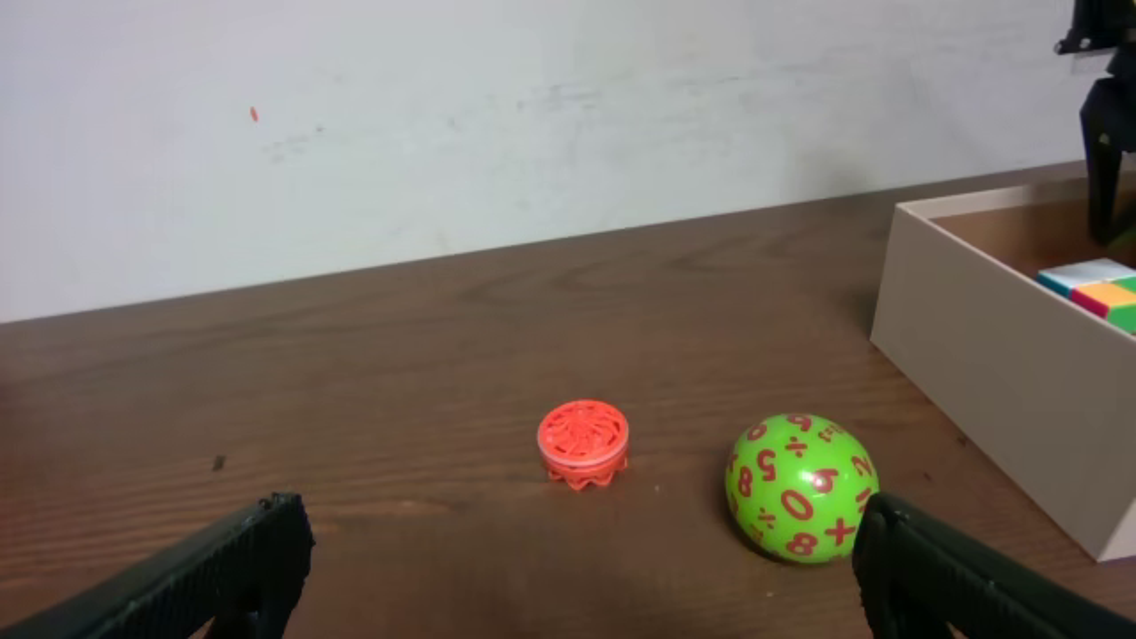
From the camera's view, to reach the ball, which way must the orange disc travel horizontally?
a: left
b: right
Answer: b
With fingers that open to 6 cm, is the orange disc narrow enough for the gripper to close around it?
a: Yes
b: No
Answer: a
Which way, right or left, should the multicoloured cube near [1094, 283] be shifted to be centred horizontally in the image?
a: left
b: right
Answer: a
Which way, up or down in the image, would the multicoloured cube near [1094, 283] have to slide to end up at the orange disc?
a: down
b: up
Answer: a
